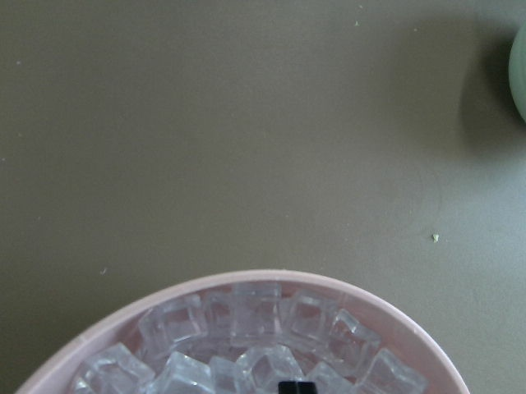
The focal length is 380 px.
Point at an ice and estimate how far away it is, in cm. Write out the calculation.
Location: (113, 371)
Opposite edges: (80, 368), (149, 368)
Size in pixels = 149 - 80 = 69 px
Actual size ≈ 2.6 cm
Distance from the camera = focal length · actual size / size in pixels = 380 · 2.6 / 69 = 14.3 cm
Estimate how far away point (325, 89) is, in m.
0.252
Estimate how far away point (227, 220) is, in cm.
23.1
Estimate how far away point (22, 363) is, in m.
0.200
